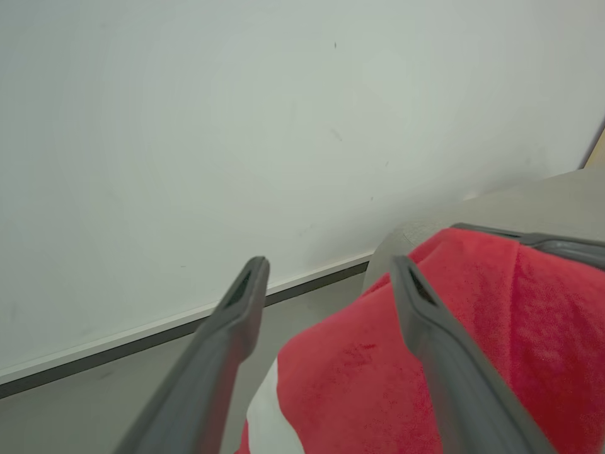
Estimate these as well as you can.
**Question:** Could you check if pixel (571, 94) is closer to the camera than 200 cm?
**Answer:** yep

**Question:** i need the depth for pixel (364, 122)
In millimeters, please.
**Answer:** 696 mm

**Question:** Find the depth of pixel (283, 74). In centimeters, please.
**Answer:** 56.6 cm

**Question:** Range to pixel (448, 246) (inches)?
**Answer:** 4.7 in

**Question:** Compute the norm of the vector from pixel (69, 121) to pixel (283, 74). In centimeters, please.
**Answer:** 34.3 cm

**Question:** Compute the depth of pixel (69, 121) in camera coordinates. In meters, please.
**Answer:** 0.458 m

